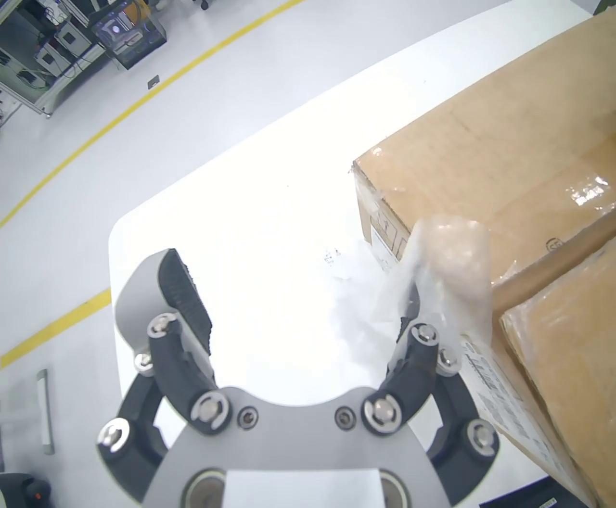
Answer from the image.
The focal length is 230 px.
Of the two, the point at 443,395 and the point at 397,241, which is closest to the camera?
The point at 443,395.
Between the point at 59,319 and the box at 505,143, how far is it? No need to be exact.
209 cm.
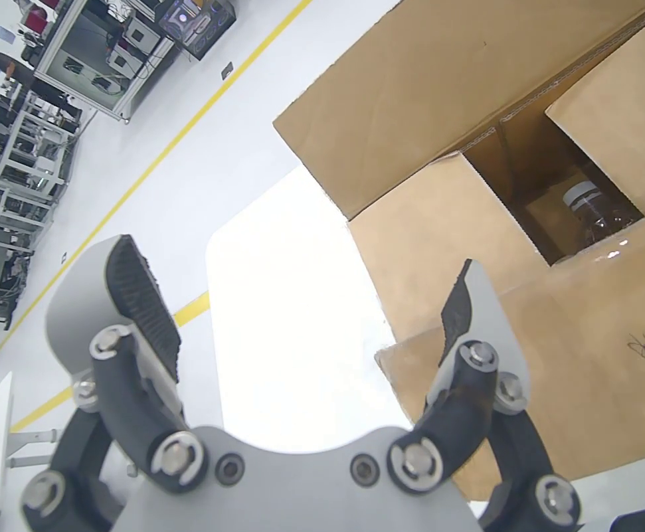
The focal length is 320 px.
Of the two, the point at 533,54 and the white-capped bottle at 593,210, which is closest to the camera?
The point at 533,54.
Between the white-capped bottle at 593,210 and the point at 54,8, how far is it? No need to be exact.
426 cm.
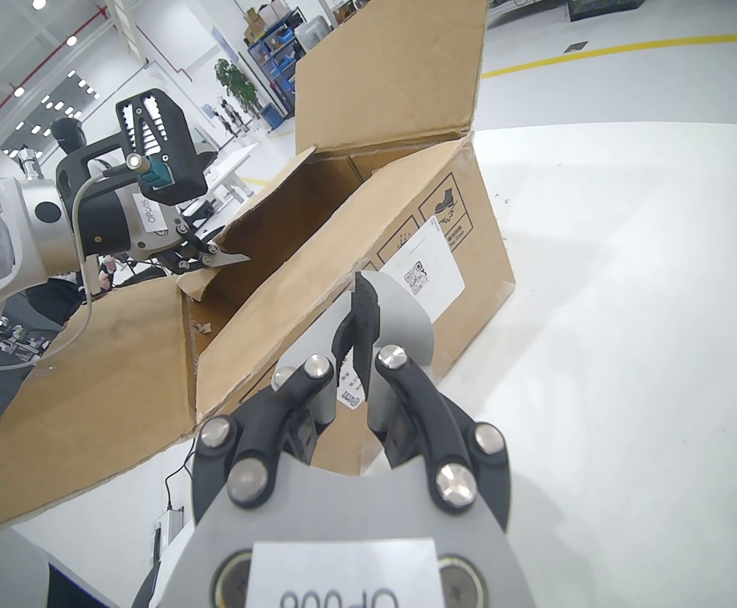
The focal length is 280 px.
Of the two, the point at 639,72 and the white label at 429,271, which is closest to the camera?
The white label at 429,271.
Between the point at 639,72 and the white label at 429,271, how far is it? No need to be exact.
190 cm.
